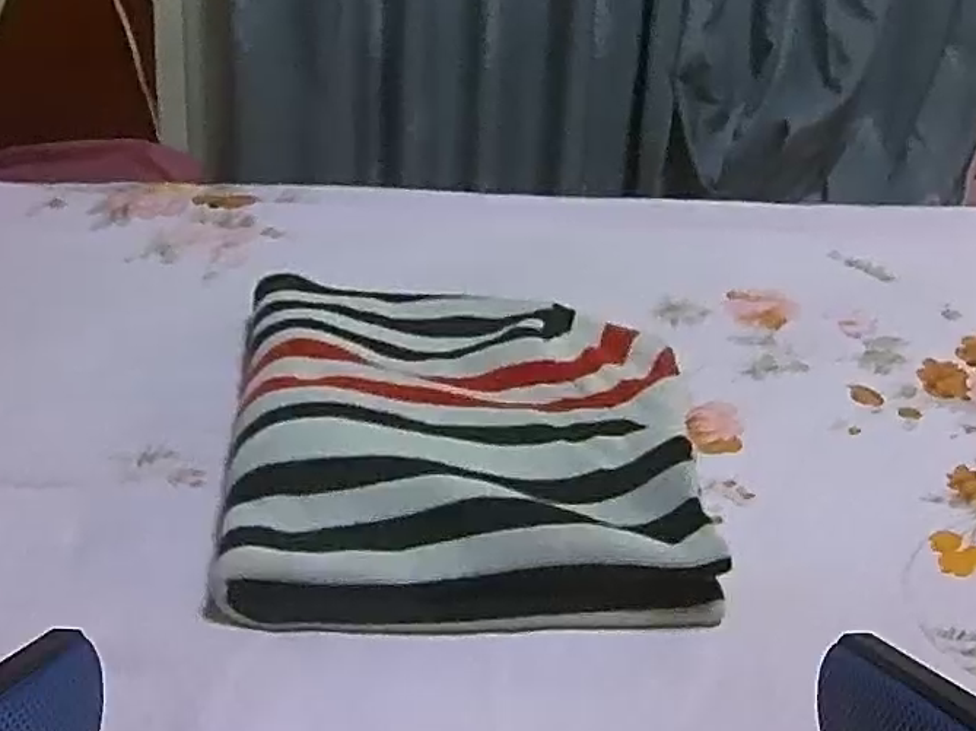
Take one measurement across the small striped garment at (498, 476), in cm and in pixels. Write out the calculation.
Real size ≈ 22.0 cm
Endpoints: (227, 446), (701, 500)
Apparent size = √((701 - 227)² + (500 - 446)²) = 477 px
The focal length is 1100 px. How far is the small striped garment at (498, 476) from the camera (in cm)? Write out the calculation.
Distance = focal length · real size / apparent size = 1100 · 22.0 / 477 = 50.7 cm
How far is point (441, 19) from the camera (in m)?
1.86
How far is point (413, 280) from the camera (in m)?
0.78
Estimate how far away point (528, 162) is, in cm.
197.4
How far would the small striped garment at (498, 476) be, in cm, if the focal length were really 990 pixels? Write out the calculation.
Distance = focal length · real size / apparent size = 990 · 22.0 / 477 = 45.7 cm
